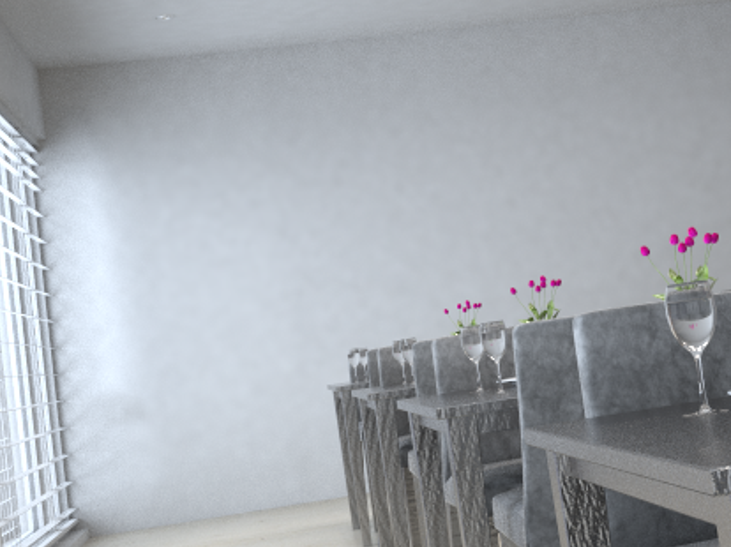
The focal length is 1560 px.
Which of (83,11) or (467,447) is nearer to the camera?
(467,447)

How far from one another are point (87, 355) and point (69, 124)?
1245 mm

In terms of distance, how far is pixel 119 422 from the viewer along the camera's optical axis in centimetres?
858

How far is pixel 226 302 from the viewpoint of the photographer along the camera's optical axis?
866 centimetres

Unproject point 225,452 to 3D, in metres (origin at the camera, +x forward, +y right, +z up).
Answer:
(8.60, -0.74, -0.95)

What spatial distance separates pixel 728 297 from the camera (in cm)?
204

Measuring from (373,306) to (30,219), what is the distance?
1.87 metres

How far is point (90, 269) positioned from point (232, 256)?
2.43 ft

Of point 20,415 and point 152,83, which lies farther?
point 152,83

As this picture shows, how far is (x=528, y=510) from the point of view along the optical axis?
2.58 metres

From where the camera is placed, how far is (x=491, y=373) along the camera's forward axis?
3692 millimetres

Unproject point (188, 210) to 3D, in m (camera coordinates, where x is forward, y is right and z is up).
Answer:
(8.67, -0.95, 0.35)

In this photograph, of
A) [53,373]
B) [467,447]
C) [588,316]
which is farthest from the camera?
[53,373]

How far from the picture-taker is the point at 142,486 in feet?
28.1

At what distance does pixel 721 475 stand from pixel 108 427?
770 cm

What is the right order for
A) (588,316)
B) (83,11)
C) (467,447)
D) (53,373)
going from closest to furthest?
(588,316) < (467,447) < (83,11) < (53,373)

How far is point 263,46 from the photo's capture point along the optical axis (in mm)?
8720

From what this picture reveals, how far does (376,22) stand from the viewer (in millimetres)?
8399

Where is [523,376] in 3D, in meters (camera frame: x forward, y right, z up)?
(2.57, 0.26, -0.17)

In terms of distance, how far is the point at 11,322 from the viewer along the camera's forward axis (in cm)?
781

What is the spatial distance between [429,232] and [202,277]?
1.26m

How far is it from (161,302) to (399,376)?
3.47 metres

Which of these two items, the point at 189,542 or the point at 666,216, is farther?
the point at 666,216
